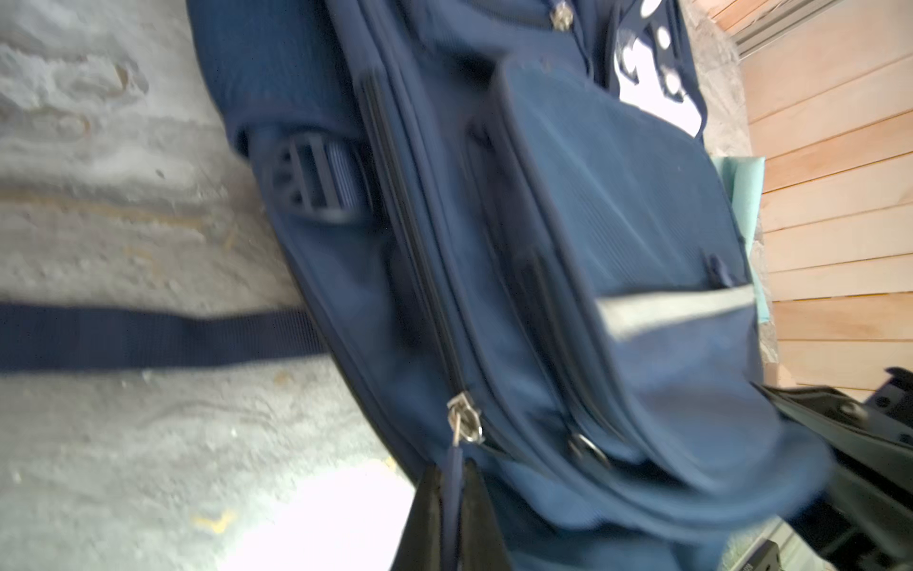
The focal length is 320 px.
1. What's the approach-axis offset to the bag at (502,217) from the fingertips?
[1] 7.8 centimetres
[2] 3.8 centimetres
2
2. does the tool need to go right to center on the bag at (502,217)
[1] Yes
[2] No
1
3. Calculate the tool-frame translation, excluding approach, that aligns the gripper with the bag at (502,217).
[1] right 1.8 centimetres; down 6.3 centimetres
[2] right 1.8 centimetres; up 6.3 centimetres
2
